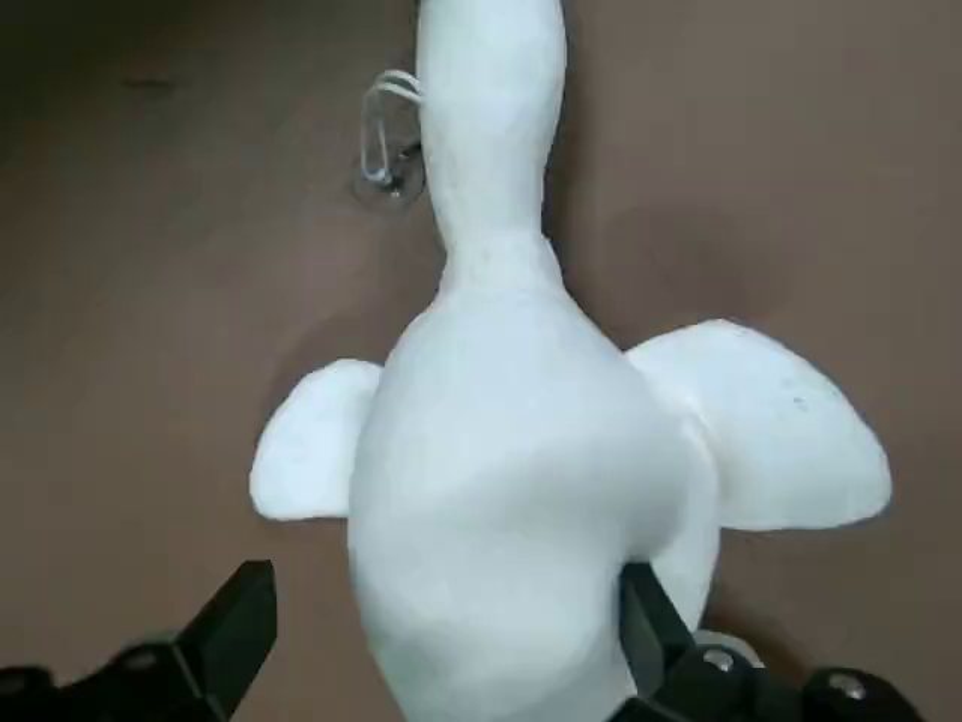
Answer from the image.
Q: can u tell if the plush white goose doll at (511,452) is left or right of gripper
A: right
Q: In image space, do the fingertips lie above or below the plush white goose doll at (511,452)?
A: below
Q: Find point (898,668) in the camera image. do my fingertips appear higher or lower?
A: higher
